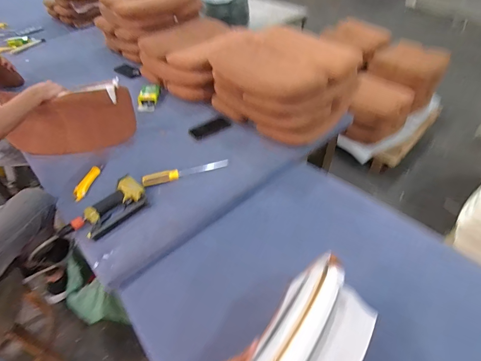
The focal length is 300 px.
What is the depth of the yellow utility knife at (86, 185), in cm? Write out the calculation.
Edge pixels: (102, 165), (76, 201)
Real span across the view ≈ 14.2 cm
Span in the image = √((102 - 76)² + (201 - 165)²) = 44 px
Depth = focal length · real span / span in the image = 300 · 14.2 / 44 = 96.8 cm
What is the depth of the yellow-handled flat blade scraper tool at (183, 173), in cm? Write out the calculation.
Edge pixels: (141, 182), (228, 162)
Real span across the view ≈ 28.6 cm
Span in the image = √((228 - 141)² + (182 - 162)²) = 89 px
Depth = focal length · real span / span in the image = 300 · 28.6 / 89 = 96.4 cm
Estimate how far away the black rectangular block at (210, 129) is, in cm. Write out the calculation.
Edge pixels: (191, 136), (229, 119)
Real span across the view ≈ 15.9 cm
Span in the image = √((229 - 191)² + (136 - 119)²) = 42 px
Depth = focal length · real span / span in the image = 300 · 15.9 / 42 = 113.6 cm
